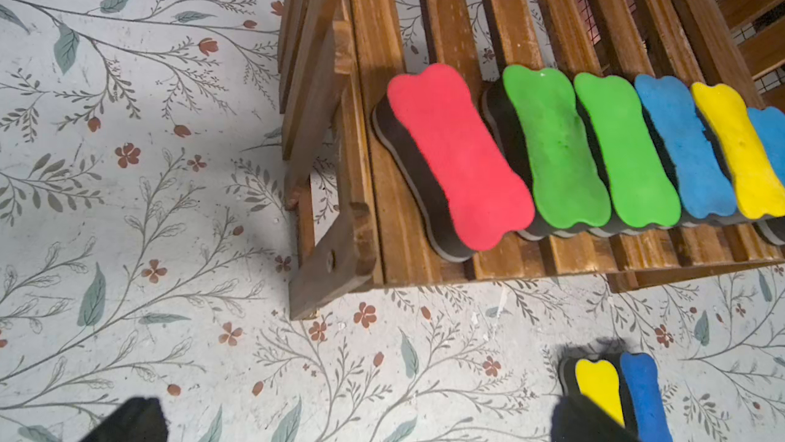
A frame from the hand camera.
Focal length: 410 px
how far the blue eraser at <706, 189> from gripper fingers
19.0 centimeters
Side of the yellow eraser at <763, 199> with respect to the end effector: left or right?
right
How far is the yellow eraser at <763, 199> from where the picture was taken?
19.4 centimeters
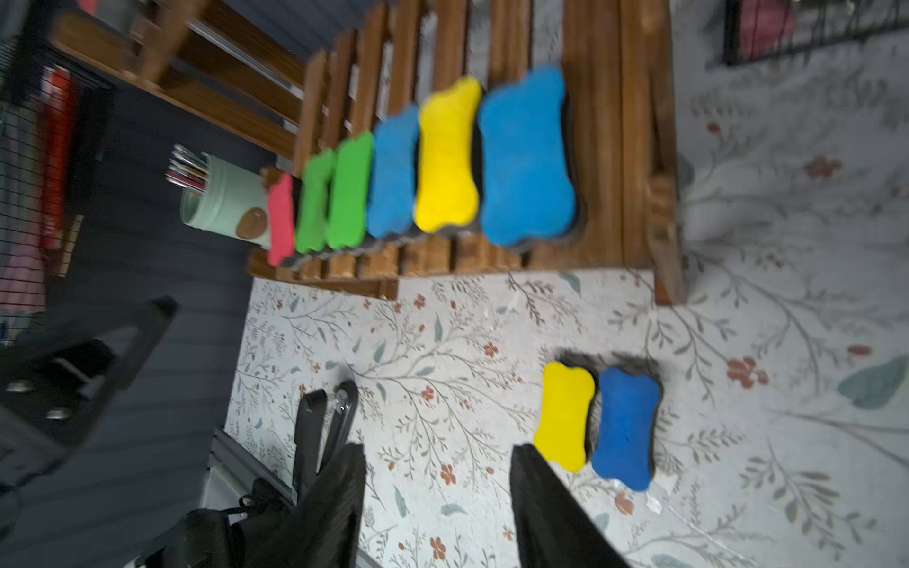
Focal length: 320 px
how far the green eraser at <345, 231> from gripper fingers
14.6 centimeters
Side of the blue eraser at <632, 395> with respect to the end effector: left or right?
right
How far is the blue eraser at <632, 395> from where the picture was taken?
21.9 centimeters
